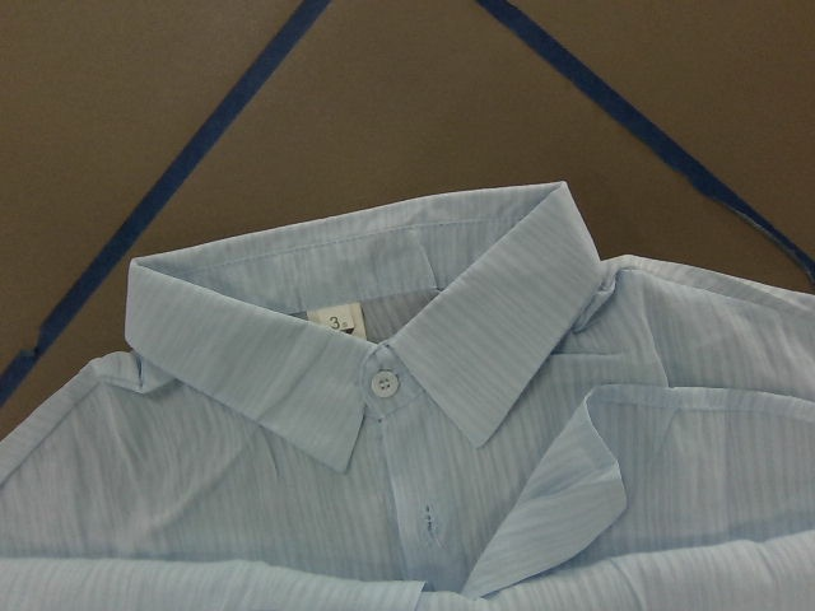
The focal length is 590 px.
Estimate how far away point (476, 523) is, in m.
0.272
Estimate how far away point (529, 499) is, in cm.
26.9
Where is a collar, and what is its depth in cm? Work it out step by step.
Pixel: (507, 253)
Edge pixels: (170, 373), (589, 295)
Apparent size = √((589 - 170)² + (373 - 295)²) = 426 px
Real size ≈ 19.5 cm
Distance from the camera = focal length × real size / apparent size = 590 × 19.5 / 426 = 27.0 cm
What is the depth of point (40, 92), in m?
0.277
